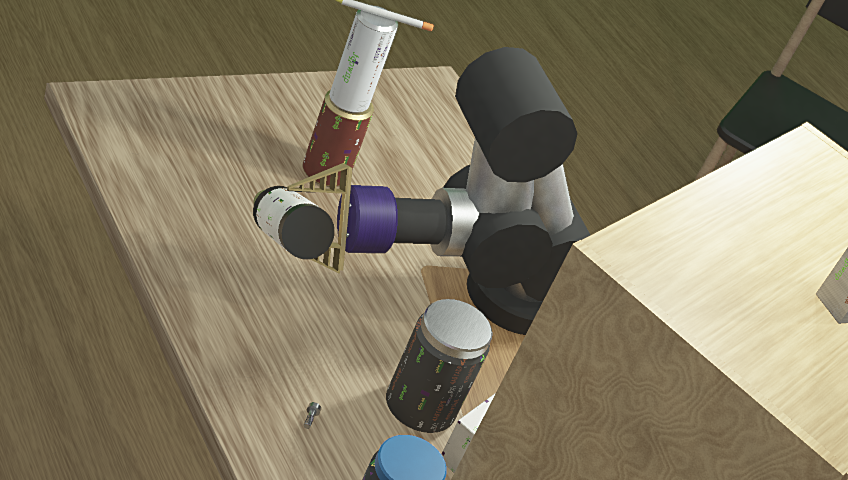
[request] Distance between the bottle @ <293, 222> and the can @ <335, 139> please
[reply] Best guess: 34 cm.
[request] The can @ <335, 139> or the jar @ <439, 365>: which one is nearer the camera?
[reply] Pretty sure it's the jar.
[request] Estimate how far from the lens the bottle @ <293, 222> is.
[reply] Roughly 144 cm.
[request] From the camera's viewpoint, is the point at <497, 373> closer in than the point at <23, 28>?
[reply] Yes.
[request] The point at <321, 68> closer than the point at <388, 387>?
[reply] No.
